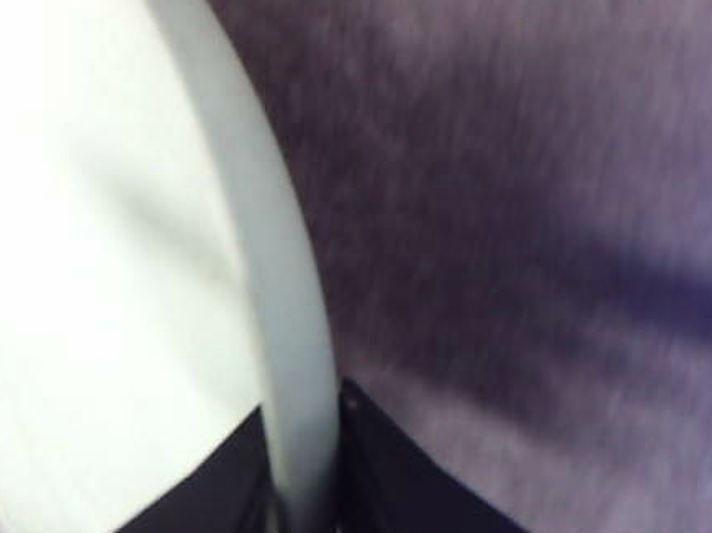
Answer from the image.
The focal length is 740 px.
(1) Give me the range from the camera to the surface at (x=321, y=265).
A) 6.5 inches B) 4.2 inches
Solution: A
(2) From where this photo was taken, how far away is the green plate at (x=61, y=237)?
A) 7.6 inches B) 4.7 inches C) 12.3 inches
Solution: A
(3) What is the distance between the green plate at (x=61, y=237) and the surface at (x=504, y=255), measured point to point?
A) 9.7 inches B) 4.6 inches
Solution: B
